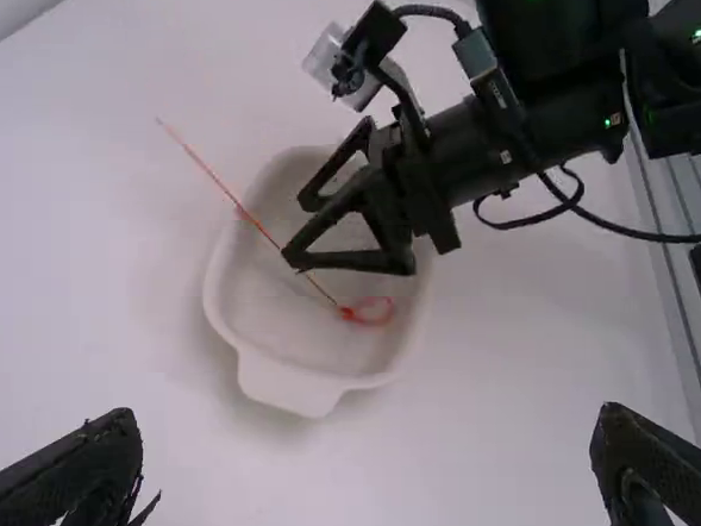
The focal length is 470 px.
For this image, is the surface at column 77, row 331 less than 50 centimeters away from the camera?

Yes

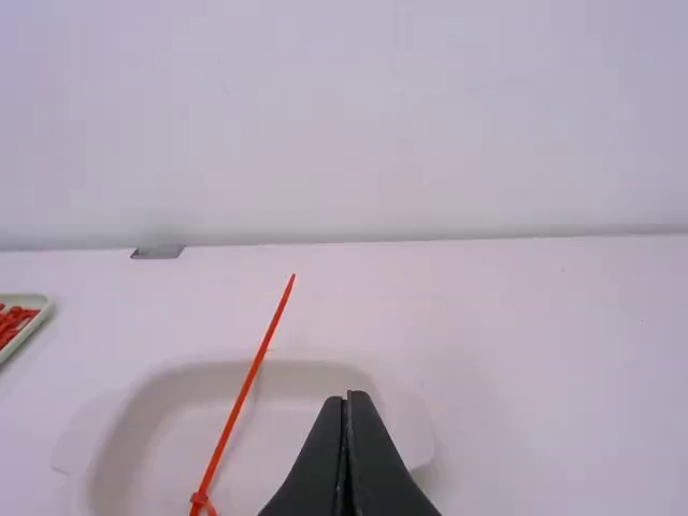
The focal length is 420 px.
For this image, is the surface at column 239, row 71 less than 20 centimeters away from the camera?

No

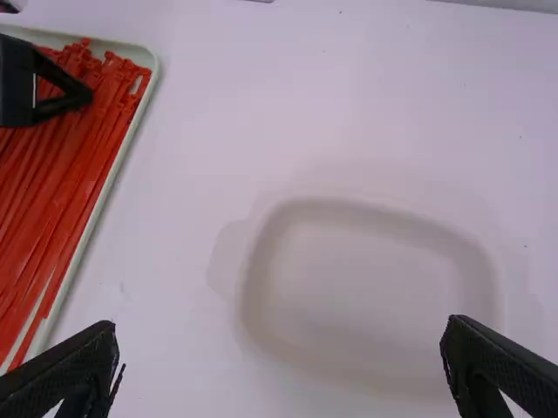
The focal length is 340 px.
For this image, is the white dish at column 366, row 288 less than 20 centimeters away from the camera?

No

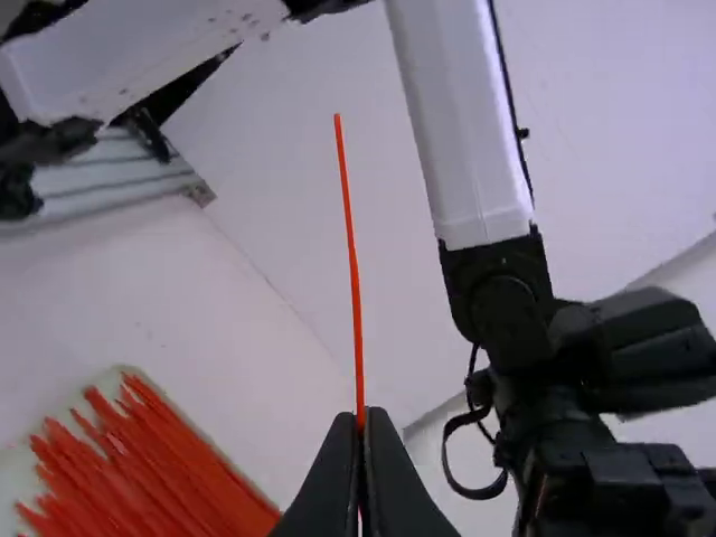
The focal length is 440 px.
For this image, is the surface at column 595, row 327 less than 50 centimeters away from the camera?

Yes

